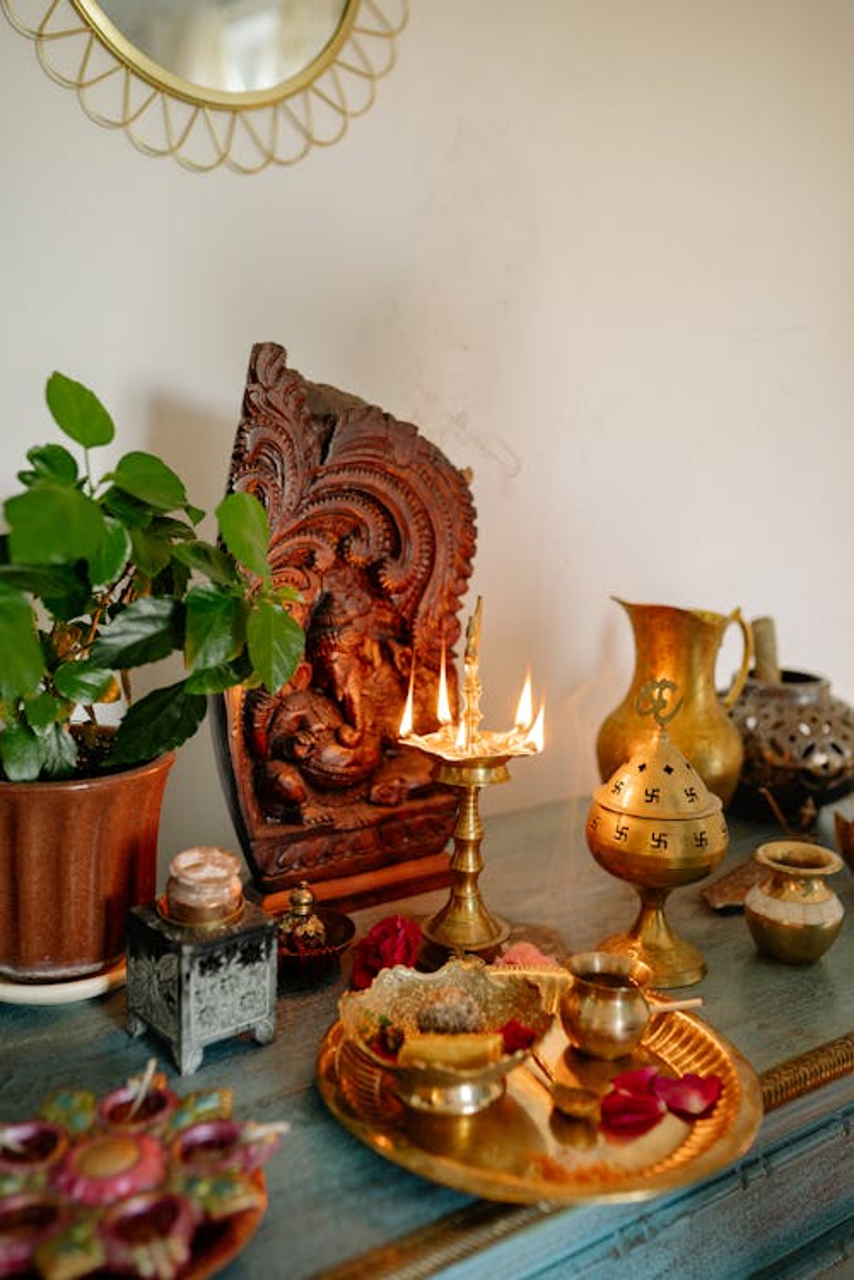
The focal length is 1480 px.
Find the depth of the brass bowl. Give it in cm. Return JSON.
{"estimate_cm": 85.3}
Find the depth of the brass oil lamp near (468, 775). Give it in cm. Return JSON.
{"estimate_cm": 91.5}
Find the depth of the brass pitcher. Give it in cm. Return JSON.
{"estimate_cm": 110.9}
